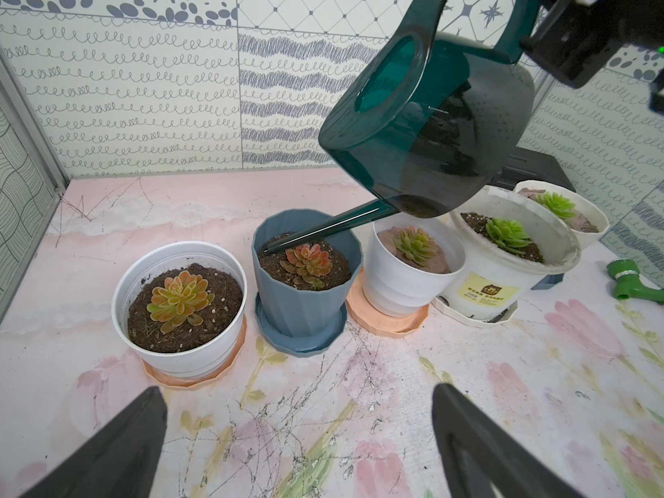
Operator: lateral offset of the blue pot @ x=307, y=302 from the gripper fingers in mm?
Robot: Right 10 mm
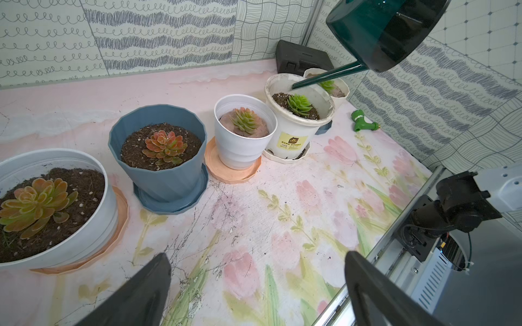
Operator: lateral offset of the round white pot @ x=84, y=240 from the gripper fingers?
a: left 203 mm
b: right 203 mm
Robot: a
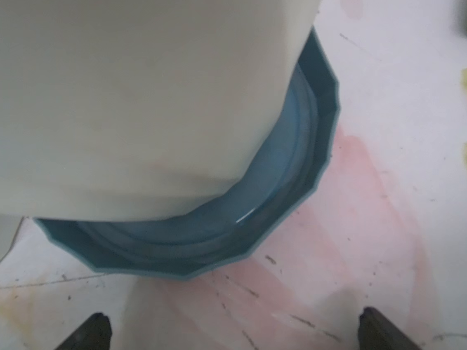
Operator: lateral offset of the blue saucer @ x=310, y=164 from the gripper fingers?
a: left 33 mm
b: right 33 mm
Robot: b
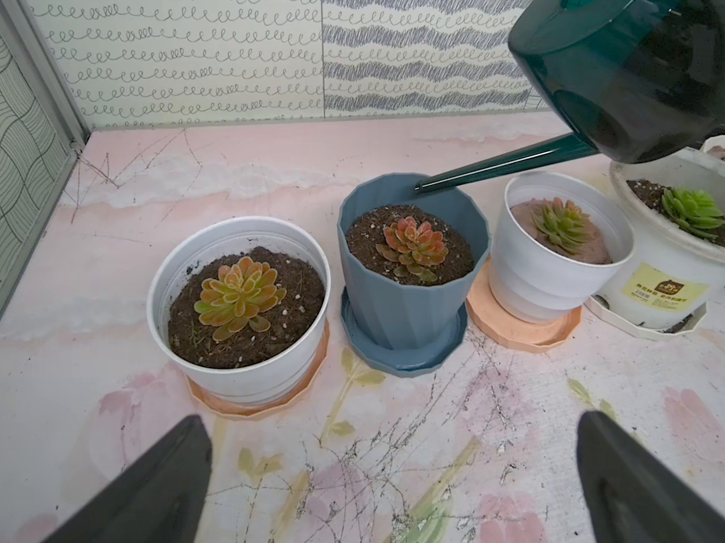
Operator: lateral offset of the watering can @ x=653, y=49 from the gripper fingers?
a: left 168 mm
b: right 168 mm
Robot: b
